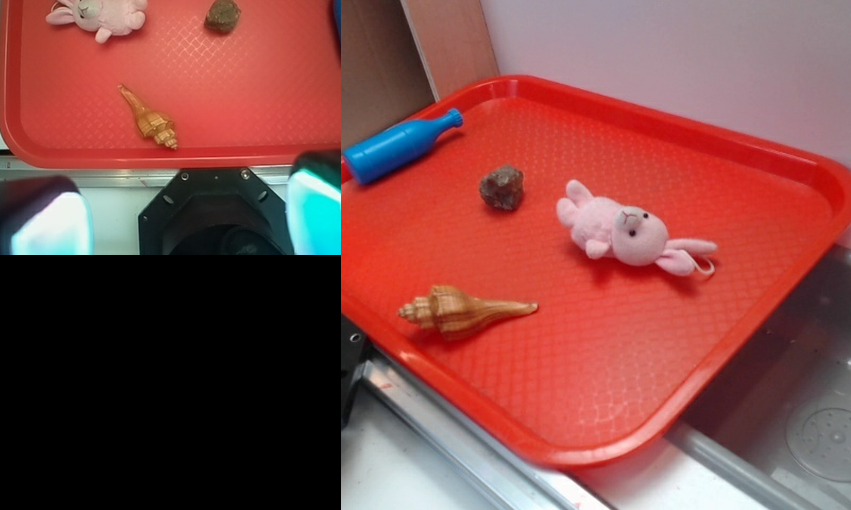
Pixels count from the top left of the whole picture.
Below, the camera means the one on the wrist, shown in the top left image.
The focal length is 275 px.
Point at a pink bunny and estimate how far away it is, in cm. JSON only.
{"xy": [99, 13], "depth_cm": 25.5}
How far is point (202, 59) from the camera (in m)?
0.287
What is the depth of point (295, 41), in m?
0.290
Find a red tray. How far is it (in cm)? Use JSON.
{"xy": [197, 151], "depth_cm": 27.7}
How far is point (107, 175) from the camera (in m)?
0.279
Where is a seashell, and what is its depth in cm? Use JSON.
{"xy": [151, 119], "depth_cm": 25.9}
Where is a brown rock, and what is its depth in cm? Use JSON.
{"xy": [223, 15], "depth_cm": 26.0}
